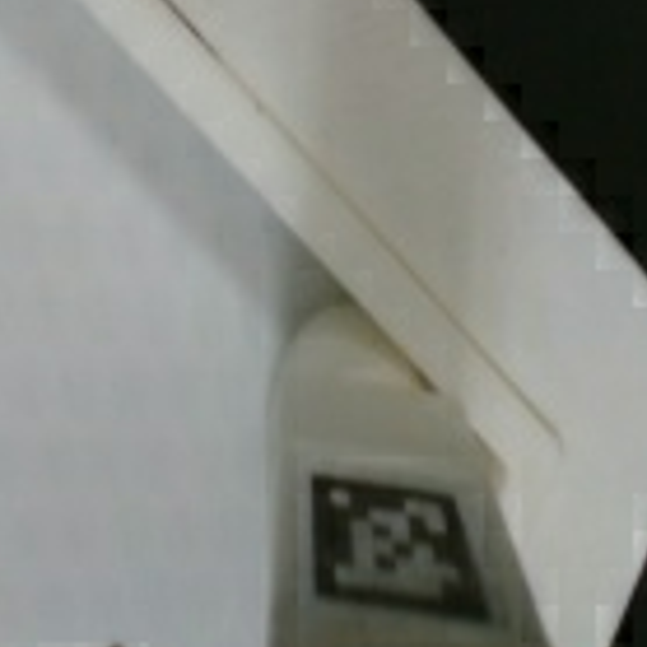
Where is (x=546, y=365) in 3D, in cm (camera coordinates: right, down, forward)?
(3.8, 0.4, 12.4)

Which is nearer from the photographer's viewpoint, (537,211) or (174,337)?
(537,211)

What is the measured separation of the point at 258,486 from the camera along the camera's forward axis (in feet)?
0.500

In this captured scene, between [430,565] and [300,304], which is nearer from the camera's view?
[430,565]

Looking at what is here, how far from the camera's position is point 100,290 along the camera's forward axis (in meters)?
0.145

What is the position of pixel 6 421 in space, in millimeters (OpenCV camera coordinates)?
(-63, 11, 148)

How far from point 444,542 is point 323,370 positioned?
1.66 inches

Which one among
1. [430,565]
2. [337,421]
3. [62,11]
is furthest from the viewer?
[62,11]

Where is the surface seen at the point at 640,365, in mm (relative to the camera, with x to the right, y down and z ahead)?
(54, 4, 125)

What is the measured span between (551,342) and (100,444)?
0.088 metres

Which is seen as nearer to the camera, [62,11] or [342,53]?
[342,53]

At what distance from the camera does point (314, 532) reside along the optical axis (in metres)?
0.090

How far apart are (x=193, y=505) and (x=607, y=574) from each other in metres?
0.081

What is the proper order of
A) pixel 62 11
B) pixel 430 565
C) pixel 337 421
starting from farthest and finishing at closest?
pixel 62 11 → pixel 337 421 → pixel 430 565

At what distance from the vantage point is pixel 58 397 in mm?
147

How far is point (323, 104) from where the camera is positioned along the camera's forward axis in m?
0.116

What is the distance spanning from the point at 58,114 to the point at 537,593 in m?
0.102

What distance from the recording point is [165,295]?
0.477 feet

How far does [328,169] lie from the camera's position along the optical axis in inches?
4.61

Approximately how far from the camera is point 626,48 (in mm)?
145

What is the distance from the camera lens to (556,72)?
0.477ft

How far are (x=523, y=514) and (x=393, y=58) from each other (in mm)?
51

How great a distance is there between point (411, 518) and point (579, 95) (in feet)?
0.249
